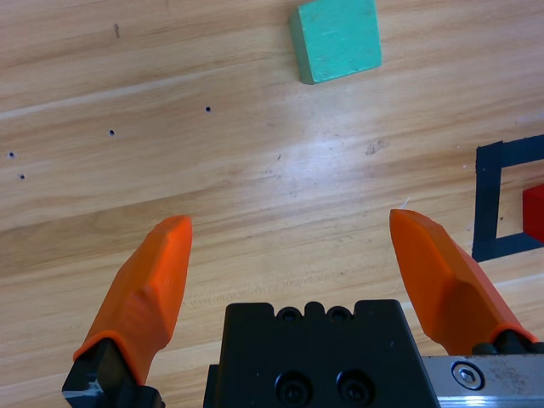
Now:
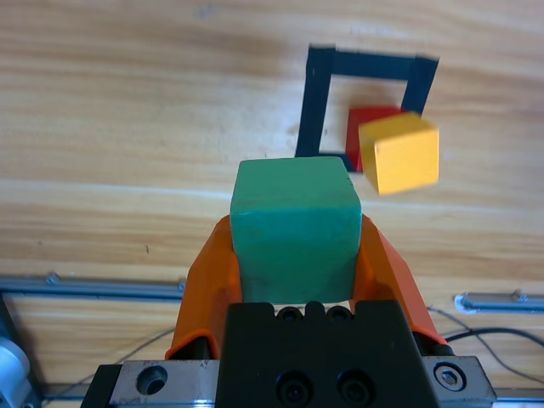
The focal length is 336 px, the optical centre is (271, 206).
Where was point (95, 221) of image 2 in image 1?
hidden
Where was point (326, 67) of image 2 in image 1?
[496, 163]
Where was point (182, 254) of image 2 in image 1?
hidden
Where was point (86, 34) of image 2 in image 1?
[268, 198]
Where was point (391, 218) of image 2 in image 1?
out of view
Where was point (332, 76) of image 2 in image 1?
[503, 168]
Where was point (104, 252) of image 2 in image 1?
hidden
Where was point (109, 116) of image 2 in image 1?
[291, 263]
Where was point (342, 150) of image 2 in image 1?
[520, 230]
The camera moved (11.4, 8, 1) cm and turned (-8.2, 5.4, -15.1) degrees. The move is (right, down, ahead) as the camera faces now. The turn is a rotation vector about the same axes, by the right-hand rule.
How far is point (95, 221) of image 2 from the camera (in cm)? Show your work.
Match in image 1: hidden, so can't triangulate
Estimated depth ≈ 31.9 cm
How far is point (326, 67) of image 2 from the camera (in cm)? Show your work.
Match in image 1: (496, 163)
Lens distortion: small
With the camera's turn undone = (496, 163) rotated by (8.2, -5.4, 15.1) degrees = (465, 172)
Parallax in x = 465 - 326 = 139 px
Pixels from centre = 465 - 271 = 194 px
Depth = (focal length × move right - pixels from centre × move ahead) / parallax = (336 × 11.4 - 194 × 1) / 139 = (3830.4 - 194) / 139 = 3636.4 / 139 = 26.2 cm
